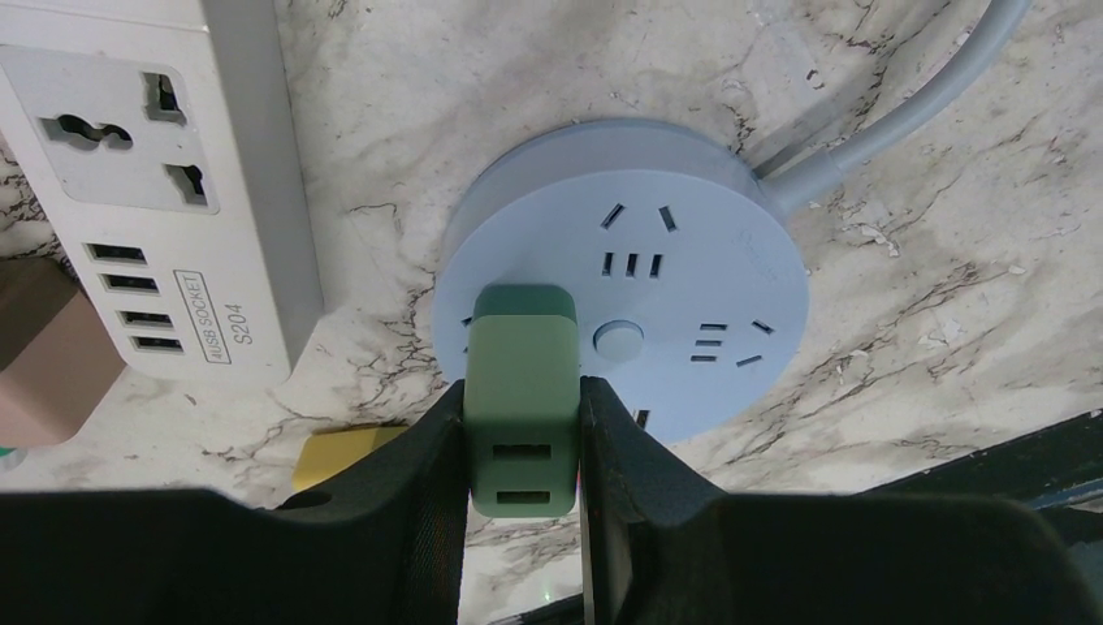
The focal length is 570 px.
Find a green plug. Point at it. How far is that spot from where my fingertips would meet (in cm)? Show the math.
Where the fingertips would meet: at (529, 390), depth ≈ 14.9 cm
Green plug: at (523, 391), depth ≈ 12.3 cm
Ahead = object depth - fingertip depth = 12.3 - 14.9 = -2.6 cm
Right of the fingertips ≈ 0.0 cm
Down from the fingertips ≈ -0.3 cm
Straight-line distance = √(ahead² + right² + down²) = √((-2.6)² + 0.0² + (-0.3)²) = 2.6 cm
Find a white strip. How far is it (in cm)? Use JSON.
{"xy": [169, 182], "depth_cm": 12.6}
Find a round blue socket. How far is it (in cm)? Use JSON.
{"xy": [677, 261], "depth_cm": 14.5}
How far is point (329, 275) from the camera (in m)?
0.181
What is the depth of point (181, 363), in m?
0.164
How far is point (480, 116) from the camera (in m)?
0.149
